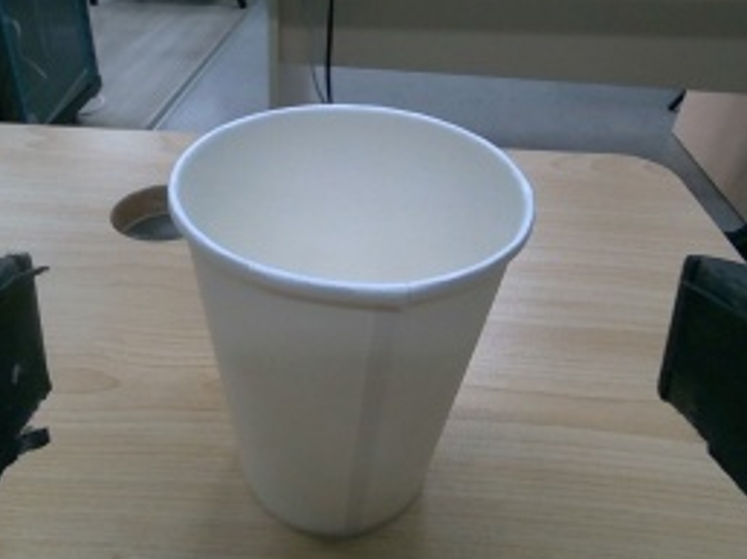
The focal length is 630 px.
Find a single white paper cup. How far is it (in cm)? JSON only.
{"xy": [354, 314], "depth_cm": 10.6}
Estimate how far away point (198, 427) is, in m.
0.19
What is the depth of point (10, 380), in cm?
7.9
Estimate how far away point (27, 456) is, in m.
0.18
